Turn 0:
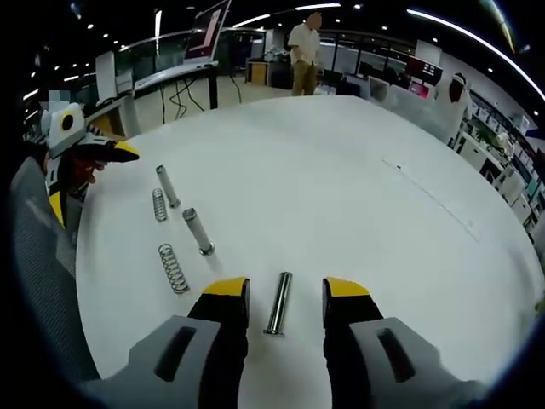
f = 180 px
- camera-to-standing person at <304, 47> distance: 1648 mm.
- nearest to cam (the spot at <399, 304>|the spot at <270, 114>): The spot at <399, 304>.
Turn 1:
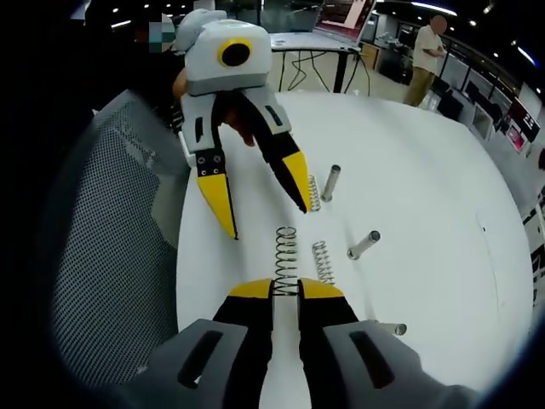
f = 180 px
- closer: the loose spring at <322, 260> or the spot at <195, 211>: The loose spring at <322, 260>.
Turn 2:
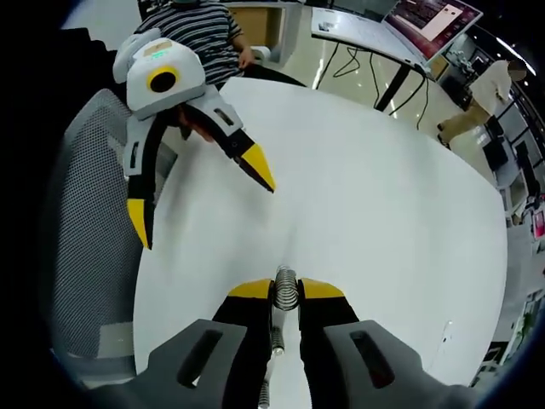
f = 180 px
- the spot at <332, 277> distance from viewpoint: 211 mm.
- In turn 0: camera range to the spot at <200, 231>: 147 mm.
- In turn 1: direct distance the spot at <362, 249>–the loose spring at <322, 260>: 49 mm.
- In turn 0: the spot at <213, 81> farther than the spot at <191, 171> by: 366 mm.
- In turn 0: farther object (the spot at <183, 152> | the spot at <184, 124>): The spot at <184, 124>.
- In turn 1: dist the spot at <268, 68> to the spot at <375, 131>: 325 mm.
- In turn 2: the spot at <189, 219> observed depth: 223 mm.
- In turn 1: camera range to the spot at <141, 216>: 183 mm.
